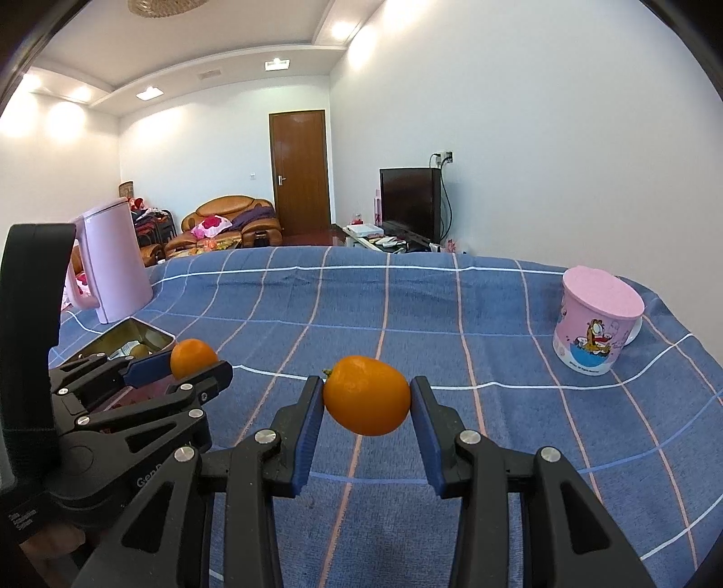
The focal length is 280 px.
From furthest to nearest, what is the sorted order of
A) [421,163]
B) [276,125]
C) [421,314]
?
[276,125], [421,163], [421,314]

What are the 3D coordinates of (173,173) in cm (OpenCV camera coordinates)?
(-291.9, -211.0, 310.8)

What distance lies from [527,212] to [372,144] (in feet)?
6.453

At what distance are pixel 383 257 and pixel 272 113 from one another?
14.462 feet

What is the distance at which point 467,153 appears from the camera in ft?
4.162

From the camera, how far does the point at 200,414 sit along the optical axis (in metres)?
0.100

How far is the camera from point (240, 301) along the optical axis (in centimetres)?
37.6

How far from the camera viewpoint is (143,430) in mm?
77

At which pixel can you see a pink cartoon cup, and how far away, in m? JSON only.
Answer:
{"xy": [597, 328], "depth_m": 0.191}

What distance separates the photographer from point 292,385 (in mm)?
237

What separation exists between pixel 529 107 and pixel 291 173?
12.428 feet

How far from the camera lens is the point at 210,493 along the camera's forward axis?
0.059 m

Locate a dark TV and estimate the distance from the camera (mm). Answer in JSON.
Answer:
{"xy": [409, 204], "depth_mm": 1698}

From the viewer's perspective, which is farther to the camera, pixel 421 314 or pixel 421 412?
pixel 421 314

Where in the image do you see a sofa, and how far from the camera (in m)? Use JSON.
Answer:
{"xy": [231, 222], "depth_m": 3.184}

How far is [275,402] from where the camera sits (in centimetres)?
21.8

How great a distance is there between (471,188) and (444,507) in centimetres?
151.8

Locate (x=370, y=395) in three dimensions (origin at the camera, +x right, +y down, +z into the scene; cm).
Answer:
(0.2, 3.3, 10.6)

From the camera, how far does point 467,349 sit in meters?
0.270

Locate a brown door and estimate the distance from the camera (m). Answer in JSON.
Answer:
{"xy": [298, 174], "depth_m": 3.892}

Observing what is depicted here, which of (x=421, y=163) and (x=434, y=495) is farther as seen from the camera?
(x=421, y=163)
